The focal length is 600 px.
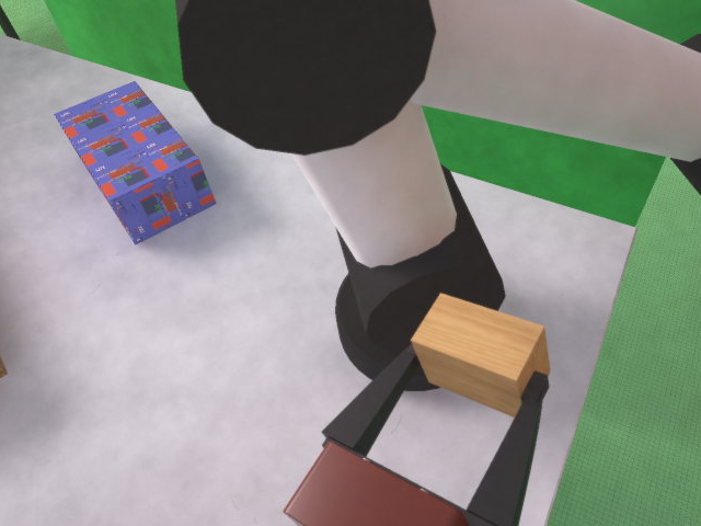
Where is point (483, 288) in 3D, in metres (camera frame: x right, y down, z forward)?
(0.094, 0.018, 0.415)

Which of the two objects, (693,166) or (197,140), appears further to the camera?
(197,140)

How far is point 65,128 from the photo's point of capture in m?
0.65

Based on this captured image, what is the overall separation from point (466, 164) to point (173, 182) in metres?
0.44

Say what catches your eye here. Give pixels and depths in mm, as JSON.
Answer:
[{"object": "box", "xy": [137, 160], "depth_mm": 609}, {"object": "block", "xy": [480, 352], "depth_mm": 311}]

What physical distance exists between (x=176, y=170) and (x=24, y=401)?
245mm

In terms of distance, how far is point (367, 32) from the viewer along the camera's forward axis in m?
0.24

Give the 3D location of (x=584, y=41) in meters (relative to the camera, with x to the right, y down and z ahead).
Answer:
(0.134, -0.127, 0.334)

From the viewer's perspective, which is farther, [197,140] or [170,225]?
[197,140]

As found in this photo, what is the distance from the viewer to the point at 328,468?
11.43 inches

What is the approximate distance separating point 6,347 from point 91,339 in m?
0.08

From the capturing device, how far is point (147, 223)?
618 mm

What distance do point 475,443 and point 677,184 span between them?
1.45 meters

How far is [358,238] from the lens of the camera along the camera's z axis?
38.5cm

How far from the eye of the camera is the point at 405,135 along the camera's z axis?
1.066ft

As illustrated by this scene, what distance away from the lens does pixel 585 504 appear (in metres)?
1.13

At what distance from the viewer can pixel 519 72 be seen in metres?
0.32
